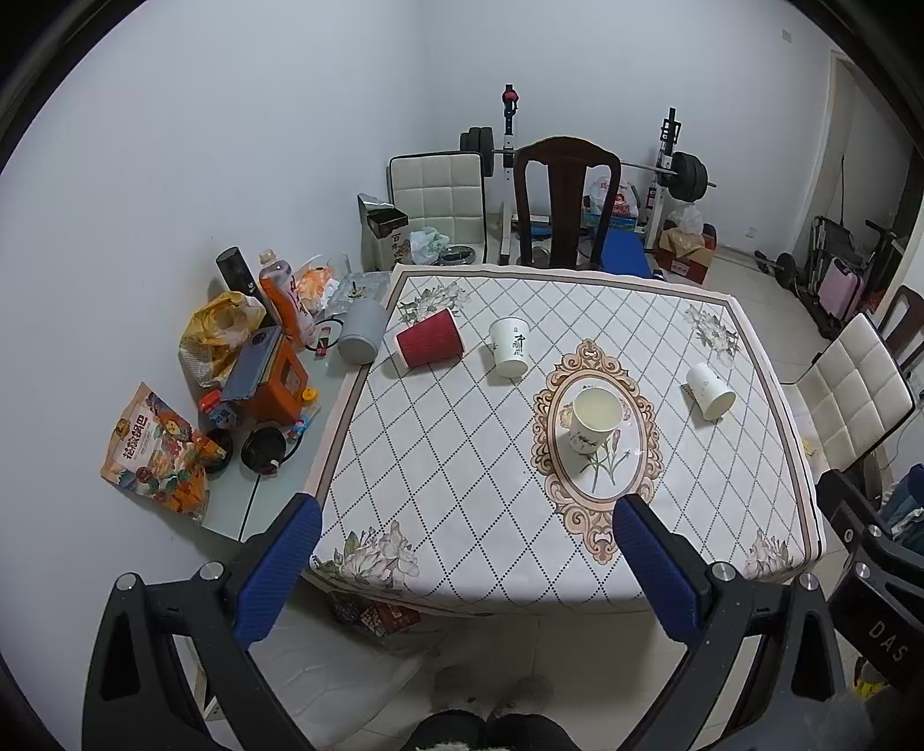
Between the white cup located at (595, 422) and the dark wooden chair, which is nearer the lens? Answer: the white cup
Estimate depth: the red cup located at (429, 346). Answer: 0.586 meters
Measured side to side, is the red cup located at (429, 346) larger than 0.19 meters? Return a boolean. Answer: false
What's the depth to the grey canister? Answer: 0.601 meters
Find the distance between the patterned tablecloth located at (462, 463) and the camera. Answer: 0.511 meters
